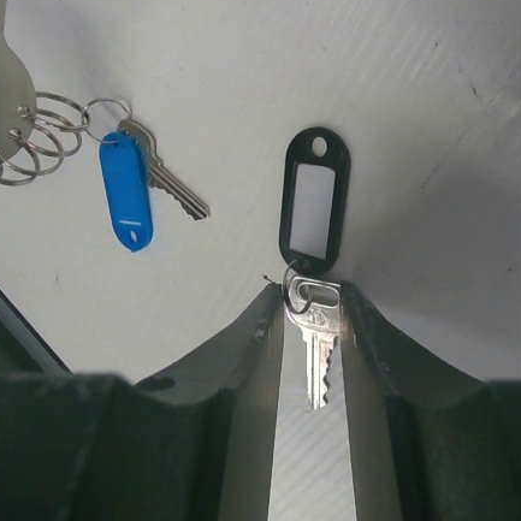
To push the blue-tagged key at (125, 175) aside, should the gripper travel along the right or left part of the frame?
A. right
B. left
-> B
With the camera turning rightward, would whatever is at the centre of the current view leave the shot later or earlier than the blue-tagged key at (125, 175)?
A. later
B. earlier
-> A
